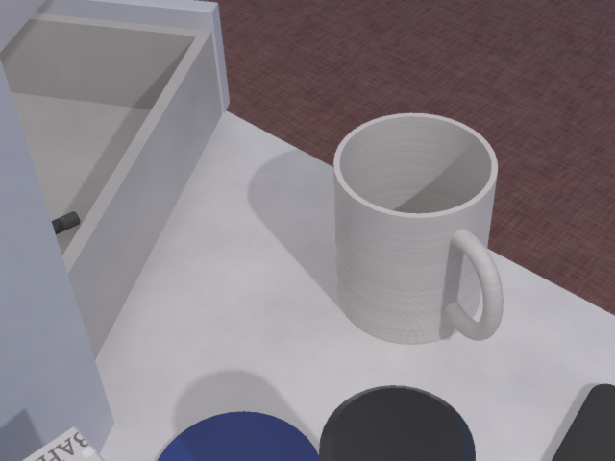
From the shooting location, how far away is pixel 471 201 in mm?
455

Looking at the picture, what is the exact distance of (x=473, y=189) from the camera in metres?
0.514

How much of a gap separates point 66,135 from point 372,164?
0.234 m

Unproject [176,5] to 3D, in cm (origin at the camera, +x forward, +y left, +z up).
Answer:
(60.4, 8.5, 14.6)

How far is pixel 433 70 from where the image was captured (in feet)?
7.146

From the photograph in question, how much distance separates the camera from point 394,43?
7.436 ft

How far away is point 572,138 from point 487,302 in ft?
5.294

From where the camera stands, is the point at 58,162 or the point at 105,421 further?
the point at 58,162

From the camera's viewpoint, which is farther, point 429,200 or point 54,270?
point 429,200

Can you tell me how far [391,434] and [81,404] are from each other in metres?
0.185

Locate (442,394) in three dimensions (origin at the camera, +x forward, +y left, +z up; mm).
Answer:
(490, -71, -86)

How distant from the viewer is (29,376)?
0.386 m

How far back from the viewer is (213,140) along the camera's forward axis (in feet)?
2.141

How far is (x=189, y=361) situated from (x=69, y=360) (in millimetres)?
101

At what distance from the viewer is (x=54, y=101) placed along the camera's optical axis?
66.8 centimetres

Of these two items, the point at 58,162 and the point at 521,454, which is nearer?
the point at 521,454

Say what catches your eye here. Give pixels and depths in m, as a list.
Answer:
- mug (416, 254): 0.465 m

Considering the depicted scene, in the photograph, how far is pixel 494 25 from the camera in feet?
7.574
